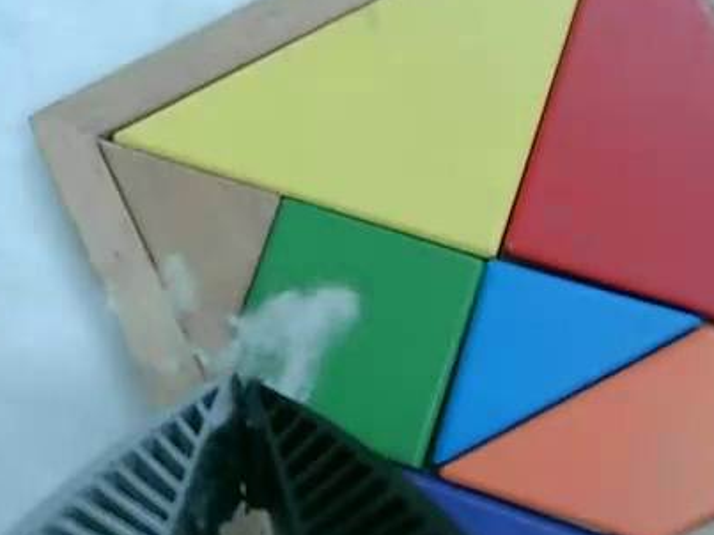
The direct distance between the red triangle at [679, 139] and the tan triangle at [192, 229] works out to 8cm.
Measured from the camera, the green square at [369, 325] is 13cm away.
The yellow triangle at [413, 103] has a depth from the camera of 14cm.
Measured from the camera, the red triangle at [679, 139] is 14cm away.
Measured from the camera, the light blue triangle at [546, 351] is 13cm away.
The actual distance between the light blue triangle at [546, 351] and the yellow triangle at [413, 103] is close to 5cm.
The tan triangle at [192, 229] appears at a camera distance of 14cm.
